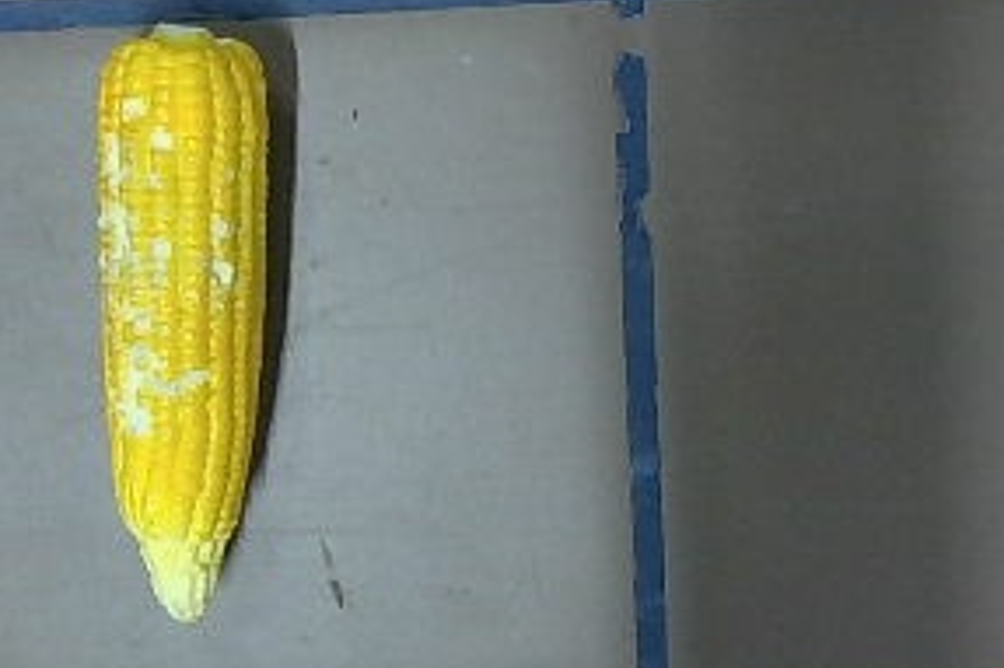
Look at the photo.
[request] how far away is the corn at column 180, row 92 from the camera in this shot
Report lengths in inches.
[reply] 18.1 inches from the camera.
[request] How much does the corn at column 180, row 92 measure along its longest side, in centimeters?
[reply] I'd put the corn at column 180, row 92 at 18.2 centimeters.
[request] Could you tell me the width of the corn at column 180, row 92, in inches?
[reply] Around 1.8 inches, I'd say.
